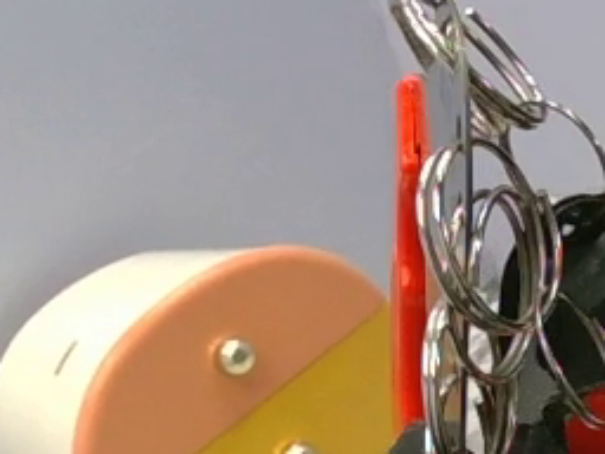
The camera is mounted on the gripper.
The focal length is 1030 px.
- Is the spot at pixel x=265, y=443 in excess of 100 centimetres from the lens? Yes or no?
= No.
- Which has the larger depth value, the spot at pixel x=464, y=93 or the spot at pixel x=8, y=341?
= spot at pixel x=8, y=341
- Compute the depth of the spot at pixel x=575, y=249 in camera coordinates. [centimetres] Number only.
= 13.5
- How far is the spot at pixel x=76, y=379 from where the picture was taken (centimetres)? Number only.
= 57.5
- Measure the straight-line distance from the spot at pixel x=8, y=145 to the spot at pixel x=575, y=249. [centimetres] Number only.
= 64.1
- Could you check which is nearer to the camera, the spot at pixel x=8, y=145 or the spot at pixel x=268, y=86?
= spot at pixel x=8, y=145
